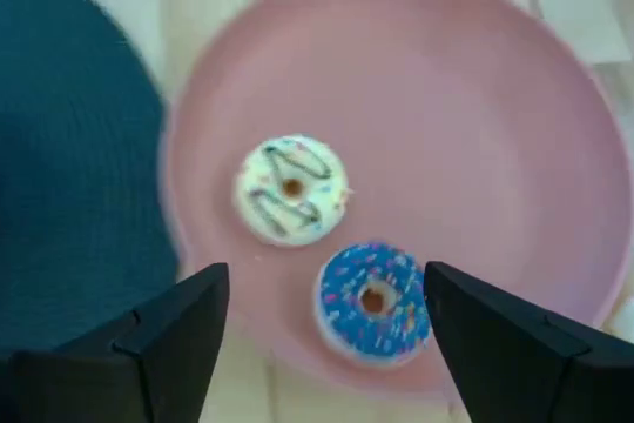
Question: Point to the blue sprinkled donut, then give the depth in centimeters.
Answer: (372, 299), 14 centimetres

